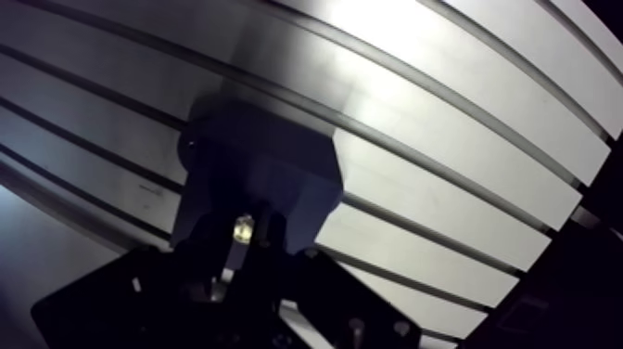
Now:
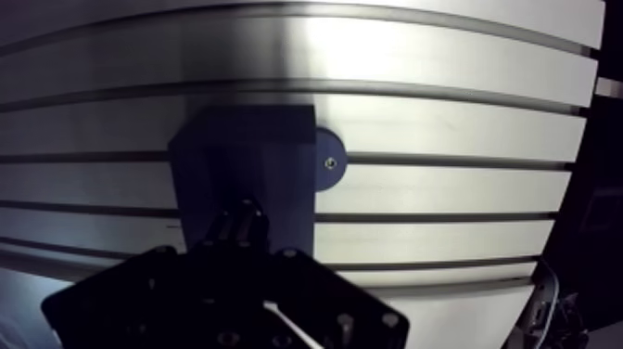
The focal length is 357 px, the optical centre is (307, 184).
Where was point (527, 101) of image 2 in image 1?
[508, 206]
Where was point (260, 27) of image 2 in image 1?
[316, 46]
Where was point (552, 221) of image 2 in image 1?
[485, 314]
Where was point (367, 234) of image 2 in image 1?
hidden
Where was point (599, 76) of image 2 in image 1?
[579, 206]
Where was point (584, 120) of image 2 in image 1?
[549, 240]
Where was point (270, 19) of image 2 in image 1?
[326, 42]
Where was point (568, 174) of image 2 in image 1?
[517, 280]
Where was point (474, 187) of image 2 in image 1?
[433, 261]
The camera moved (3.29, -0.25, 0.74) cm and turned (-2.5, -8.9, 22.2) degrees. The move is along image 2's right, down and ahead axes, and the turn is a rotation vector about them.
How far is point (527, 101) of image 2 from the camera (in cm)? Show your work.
Match in image 1: (508, 206)
Lens distortion: too large to triangulate
Depth ≈ 22.9 cm
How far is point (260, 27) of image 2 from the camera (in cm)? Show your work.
Match in image 1: (316, 46)
Lens distortion: too large to triangulate
Depth ≈ 20.4 cm
